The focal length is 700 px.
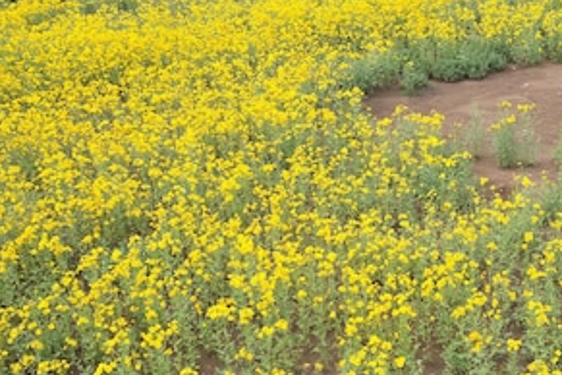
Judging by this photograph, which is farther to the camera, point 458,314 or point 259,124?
point 259,124

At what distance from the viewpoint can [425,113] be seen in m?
11.9

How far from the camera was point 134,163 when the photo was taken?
382 inches

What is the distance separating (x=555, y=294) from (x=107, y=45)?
34.4 ft

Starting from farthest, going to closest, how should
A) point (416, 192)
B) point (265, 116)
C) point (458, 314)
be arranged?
point (265, 116), point (416, 192), point (458, 314)

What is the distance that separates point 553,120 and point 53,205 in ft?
24.8

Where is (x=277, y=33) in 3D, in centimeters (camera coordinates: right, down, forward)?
(-3, -311, 1450)

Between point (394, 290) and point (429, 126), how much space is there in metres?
3.76

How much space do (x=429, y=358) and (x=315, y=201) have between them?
2.73 m

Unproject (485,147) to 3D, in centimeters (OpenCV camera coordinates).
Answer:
(306, -60, 1014)

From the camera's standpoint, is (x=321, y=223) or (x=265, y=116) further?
(x=265, y=116)

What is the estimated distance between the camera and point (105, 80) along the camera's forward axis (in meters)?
12.9

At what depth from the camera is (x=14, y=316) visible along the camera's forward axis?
282 inches

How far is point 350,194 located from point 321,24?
285 inches

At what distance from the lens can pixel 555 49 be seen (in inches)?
554

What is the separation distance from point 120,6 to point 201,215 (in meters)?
12.4

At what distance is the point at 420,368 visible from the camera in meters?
5.67

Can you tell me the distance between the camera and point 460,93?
12.8 m

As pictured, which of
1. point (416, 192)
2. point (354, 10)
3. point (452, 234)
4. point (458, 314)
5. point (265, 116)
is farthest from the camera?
point (354, 10)

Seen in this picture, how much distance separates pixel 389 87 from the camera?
1336cm

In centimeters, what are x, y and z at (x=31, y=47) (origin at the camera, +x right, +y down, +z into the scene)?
(-463, -265, 1433)

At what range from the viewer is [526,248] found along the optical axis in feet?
23.1
